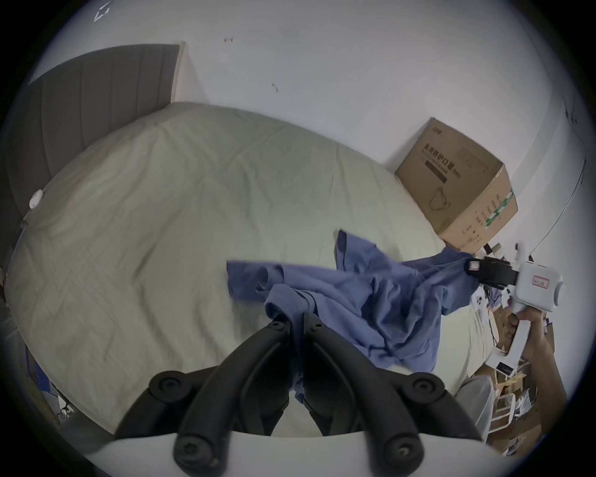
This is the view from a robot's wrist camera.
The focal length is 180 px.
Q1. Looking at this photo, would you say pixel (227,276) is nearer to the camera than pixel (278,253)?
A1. Yes.

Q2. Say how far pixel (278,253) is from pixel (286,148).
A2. 17.4in.

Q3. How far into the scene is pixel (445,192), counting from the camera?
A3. 26.2in.

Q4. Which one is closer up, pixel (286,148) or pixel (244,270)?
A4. Pixel (244,270).

